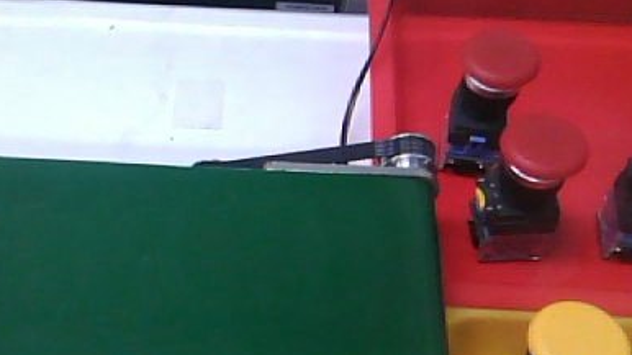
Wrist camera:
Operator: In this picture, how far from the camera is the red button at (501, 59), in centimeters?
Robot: The range from the camera to the red button at (501, 59) is 39.4 cm.
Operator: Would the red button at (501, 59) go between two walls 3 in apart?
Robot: Yes.
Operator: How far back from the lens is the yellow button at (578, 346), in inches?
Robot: Seen from the camera, the yellow button at (578, 346) lies at a depth of 12.1 in.
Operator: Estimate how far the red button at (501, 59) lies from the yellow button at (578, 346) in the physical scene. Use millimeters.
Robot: The distance from the yellow button at (578, 346) to the red button at (501, 59) is 156 mm.
